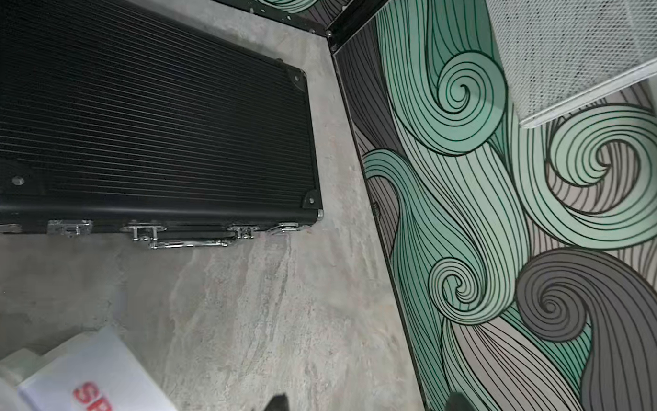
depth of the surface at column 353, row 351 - 18.7 inches
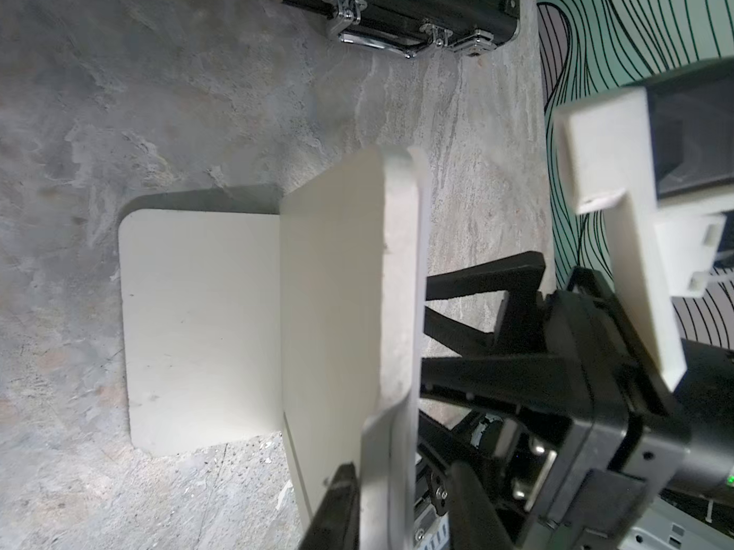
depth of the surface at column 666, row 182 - 3.7 inches
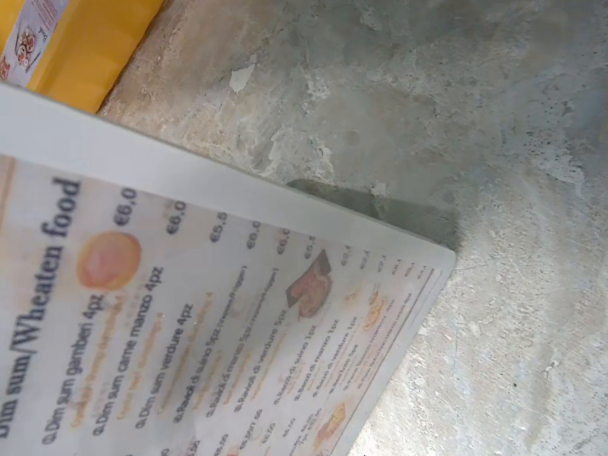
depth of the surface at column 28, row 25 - 14.6 inches
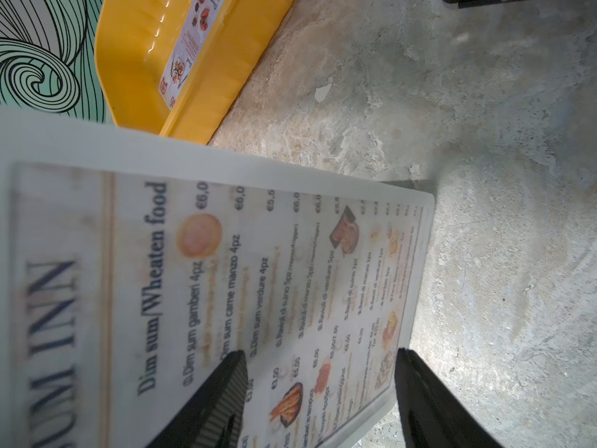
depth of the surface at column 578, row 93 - 5.6 inches
